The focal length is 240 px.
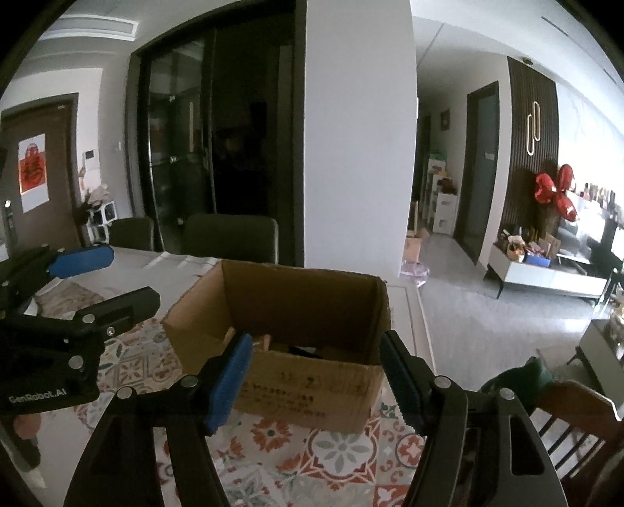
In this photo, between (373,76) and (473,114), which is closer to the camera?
(373,76)

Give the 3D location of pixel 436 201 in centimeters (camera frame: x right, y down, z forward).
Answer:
(170.8, -95.5, 302.8)

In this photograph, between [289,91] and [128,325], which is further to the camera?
[289,91]

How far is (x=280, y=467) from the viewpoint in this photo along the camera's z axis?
20.7cm

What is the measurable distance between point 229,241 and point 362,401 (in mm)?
644

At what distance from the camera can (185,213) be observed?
5.481ft

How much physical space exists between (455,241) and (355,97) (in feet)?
8.639

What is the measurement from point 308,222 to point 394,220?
49.0 centimetres

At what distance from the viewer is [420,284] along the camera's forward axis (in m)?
1.577

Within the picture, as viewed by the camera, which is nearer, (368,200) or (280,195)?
(368,200)

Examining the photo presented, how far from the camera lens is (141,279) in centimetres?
57.5

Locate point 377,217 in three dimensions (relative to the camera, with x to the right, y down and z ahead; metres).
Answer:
(0.342, -0.283, 1.293)

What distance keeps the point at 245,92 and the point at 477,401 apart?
1.759 metres

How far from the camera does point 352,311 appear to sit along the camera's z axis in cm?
32.4

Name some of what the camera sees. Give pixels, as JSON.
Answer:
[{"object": "wooden chair", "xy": [566, 410]}]

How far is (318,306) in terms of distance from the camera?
0.333m

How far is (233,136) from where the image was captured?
1371mm

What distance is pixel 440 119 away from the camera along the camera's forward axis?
3.231 metres
